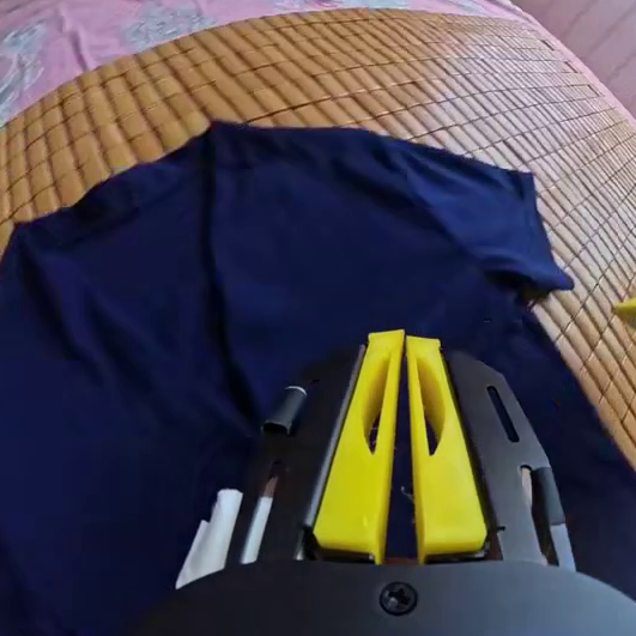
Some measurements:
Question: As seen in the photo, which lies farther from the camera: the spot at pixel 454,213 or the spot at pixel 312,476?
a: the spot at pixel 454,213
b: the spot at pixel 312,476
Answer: a: the spot at pixel 454,213

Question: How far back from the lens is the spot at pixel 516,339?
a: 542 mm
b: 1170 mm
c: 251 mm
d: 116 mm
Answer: c: 251 mm

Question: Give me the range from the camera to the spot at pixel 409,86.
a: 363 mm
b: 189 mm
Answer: a: 363 mm

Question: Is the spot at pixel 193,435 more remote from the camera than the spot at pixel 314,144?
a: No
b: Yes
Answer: a: No

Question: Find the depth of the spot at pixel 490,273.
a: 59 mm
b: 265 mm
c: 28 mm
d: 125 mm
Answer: b: 265 mm

